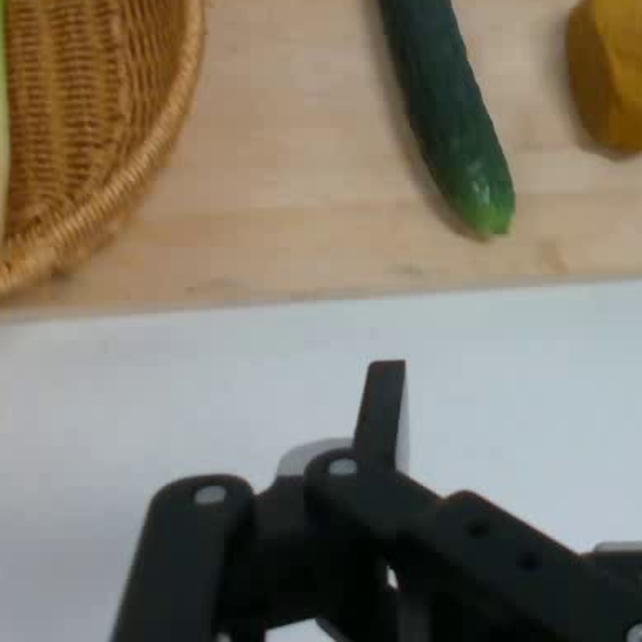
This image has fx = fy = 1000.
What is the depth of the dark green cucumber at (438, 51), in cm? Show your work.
Actual span ≈ 3.6 cm
Endpoints: (397, 65), (463, 43)
Apparent span = sqrt((463 - 397)^2 + (65 - 43)^2) = 70 px
Distance = focal length * actual span / apparent span = 1000 * 3.6 / 70 = 51.4 cm
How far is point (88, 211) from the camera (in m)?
0.44
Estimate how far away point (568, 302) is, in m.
0.52
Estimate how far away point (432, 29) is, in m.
0.52
